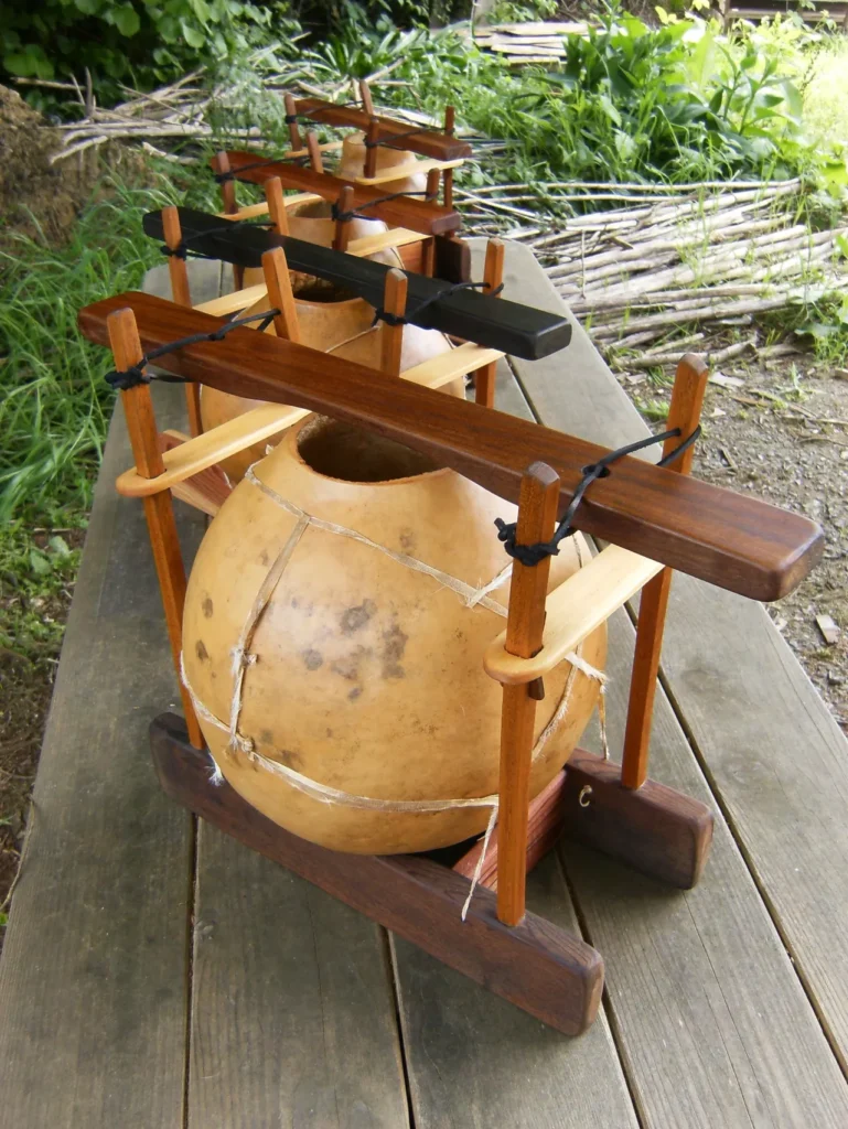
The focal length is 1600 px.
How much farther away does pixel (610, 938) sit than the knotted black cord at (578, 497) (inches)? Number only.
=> 8.8
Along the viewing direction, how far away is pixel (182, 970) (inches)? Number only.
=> 41.7
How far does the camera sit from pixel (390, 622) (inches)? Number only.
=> 36.5
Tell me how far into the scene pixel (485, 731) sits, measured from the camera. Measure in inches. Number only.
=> 37.5
